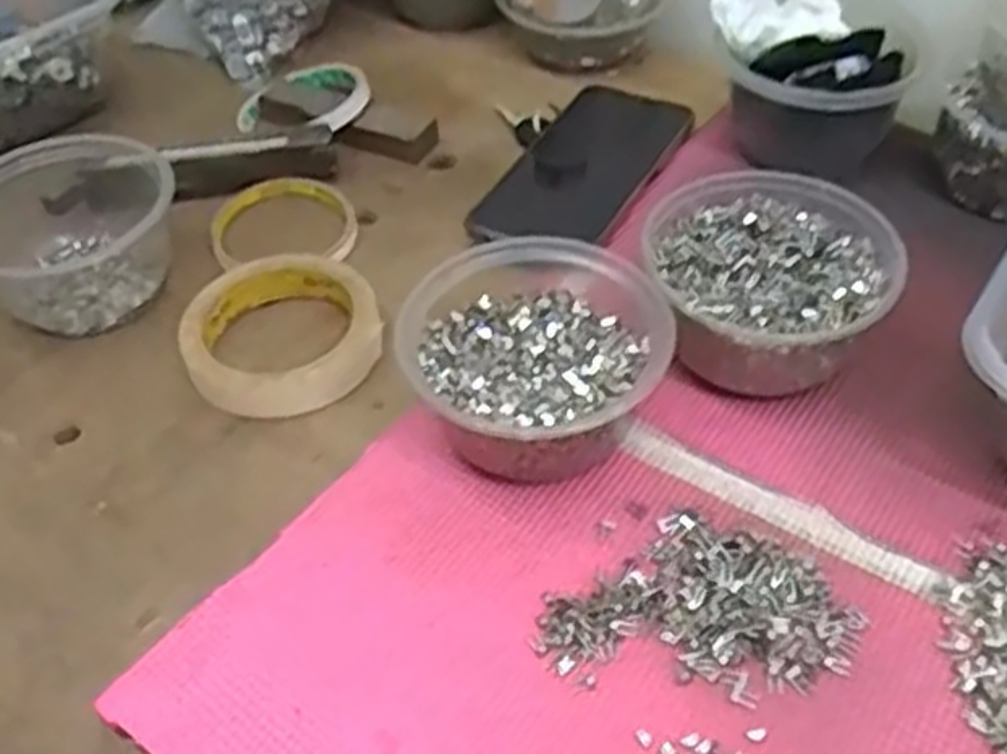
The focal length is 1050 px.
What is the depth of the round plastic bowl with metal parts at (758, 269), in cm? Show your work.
Opposite edges: (640, 261), (907, 261)
Real size: about 12.7 cm
Size in pixels = 907 - 640 = 267 px
Depth = focal length * real size / size in pixels = 1050 * 12.7 / 267 = 49.9 cm
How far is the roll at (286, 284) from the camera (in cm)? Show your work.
Opposite edges: (178, 336), (382, 336)
Real size: about 10.5 cm
Size in pixels = 382 - 178 = 204 px
Depth = focal length * real size / size in pixels = 1050 * 10.5 / 204 = 54.0 cm
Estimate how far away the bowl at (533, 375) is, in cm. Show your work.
Opposite edges: (392, 345), (676, 345)
Real size: about 12.7 cm
Size in pixels = 676 - 392 = 284 px
Depth = focal length * real size / size in pixels = 1050 * 12.7 / 284 = 47.0 cm
